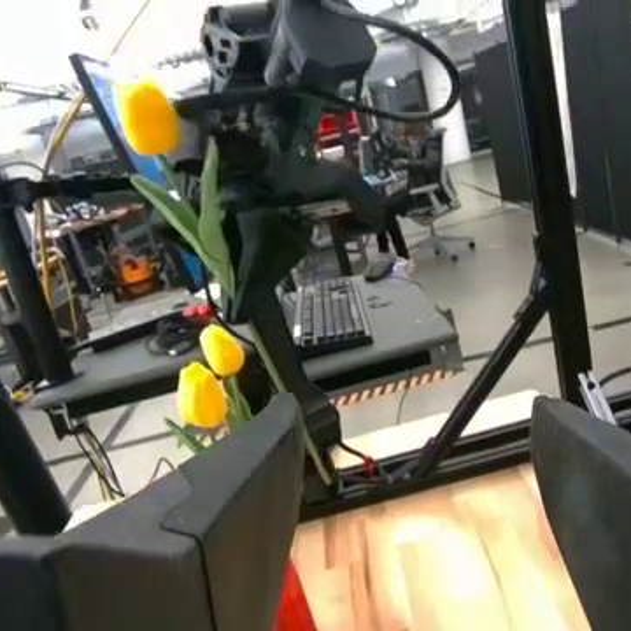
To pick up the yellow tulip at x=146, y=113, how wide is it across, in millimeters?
Approximately 33 mm.
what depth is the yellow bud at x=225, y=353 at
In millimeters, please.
Approximately 485 mm.
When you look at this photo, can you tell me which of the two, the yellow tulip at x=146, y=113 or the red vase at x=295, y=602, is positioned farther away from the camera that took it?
The red vase.
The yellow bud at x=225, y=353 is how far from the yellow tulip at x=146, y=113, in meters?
Approximately 0.214 m.
